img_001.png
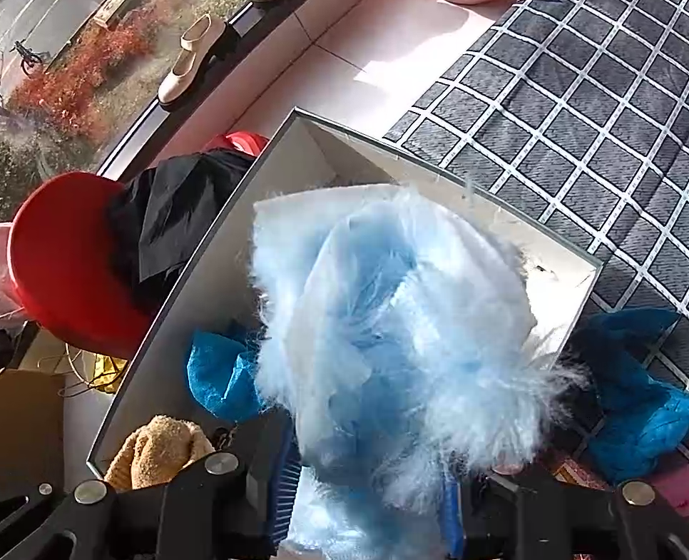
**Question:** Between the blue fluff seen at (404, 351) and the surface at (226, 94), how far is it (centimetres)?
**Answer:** 108.1 centimetres

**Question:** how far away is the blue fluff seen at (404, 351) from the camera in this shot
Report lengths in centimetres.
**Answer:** 9.6 centimetres

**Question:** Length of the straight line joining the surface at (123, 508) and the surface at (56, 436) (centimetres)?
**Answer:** 139.0 centimetres

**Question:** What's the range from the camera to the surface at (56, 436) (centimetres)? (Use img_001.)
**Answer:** 108.0 centimetres

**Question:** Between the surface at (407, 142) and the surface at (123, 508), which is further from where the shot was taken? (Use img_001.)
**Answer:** The surface at (407, 142)

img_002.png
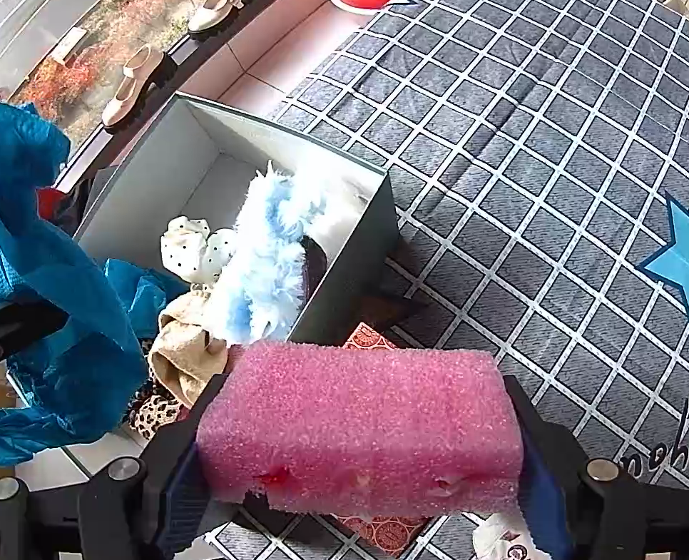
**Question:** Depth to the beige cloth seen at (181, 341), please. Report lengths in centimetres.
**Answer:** 28.7 centimetres

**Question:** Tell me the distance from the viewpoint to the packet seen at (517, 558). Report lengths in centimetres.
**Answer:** 21.9 centimetres

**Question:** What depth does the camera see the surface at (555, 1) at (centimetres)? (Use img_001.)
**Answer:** 32.2 centimetres

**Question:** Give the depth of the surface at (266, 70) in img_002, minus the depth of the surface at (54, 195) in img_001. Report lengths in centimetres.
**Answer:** 60.4 centimetres

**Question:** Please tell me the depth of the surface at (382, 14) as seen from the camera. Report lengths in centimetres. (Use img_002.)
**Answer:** 43.2 centimetres

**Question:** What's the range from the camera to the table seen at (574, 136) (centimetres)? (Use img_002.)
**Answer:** 34.9 centimetres

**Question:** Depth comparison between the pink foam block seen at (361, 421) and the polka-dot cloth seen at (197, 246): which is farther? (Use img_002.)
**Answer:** The polka-dot cloth

